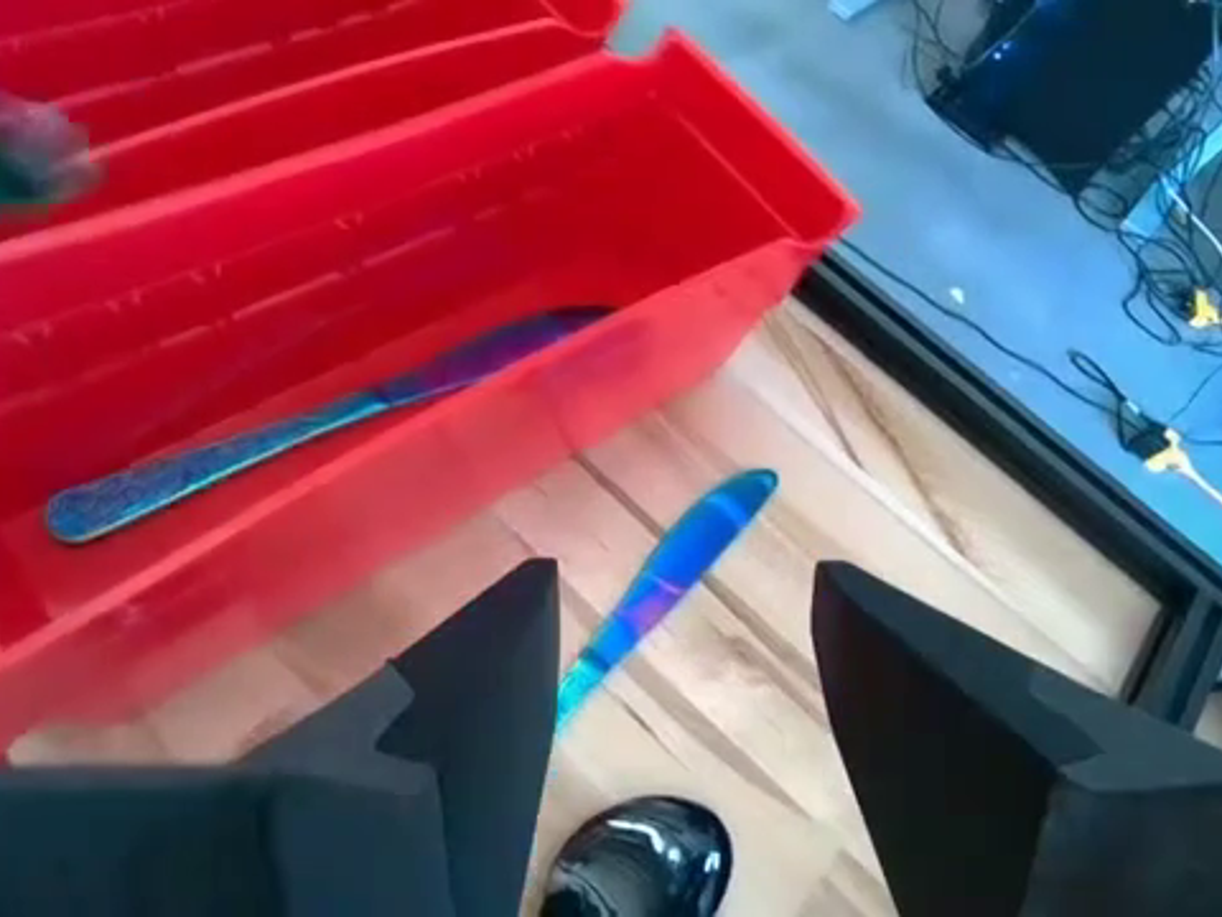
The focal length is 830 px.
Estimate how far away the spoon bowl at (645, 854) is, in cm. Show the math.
Physical span ≈ 5.9 cm
Opposite edges: (556, 857), (731, 857)
Apparent span = 731 - 556 = 175 px
Distance = focal length * physical span / apparent span = 830 * 5.9 / 175 = 28.0 cm
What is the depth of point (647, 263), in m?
0.37
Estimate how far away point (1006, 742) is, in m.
0.06
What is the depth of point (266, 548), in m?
0.20
